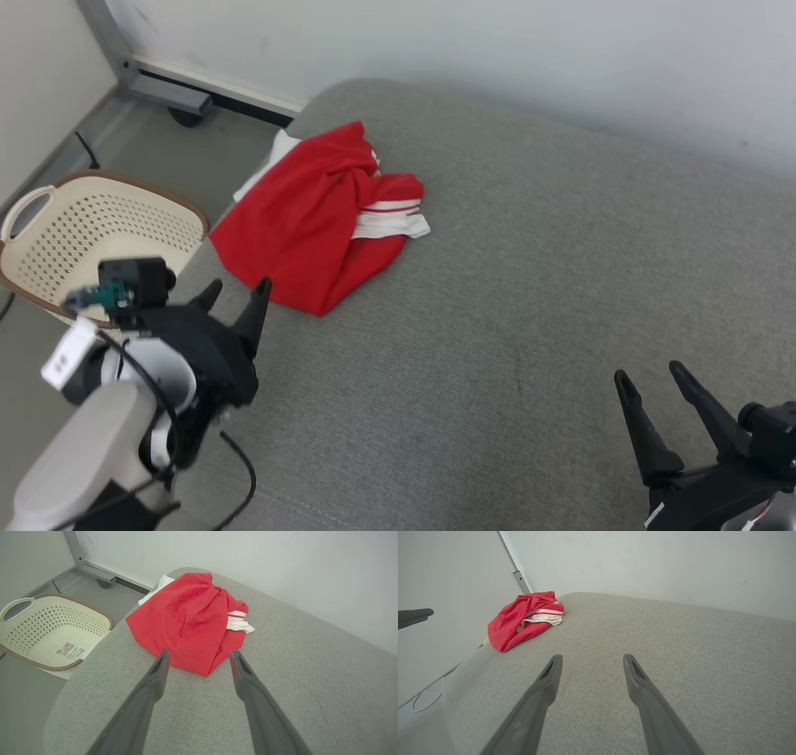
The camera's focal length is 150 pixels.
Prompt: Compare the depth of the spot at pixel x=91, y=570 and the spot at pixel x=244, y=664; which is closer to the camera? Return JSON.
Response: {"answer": "spot at pixel x=244, y=664"}

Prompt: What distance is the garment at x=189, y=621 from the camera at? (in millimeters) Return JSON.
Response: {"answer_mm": 219}

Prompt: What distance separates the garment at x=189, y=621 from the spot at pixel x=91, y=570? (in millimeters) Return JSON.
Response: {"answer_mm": 721}

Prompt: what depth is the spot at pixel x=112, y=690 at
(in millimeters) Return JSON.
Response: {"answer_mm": 200}

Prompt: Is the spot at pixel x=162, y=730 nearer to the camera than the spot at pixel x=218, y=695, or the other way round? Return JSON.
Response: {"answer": "spot at pixel x=162, y=730"}

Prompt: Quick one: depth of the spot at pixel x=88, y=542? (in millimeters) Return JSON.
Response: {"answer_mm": 637}

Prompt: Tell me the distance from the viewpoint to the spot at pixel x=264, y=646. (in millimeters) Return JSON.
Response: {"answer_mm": 273}

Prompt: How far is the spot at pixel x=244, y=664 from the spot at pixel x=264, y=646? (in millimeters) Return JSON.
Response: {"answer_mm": 209}

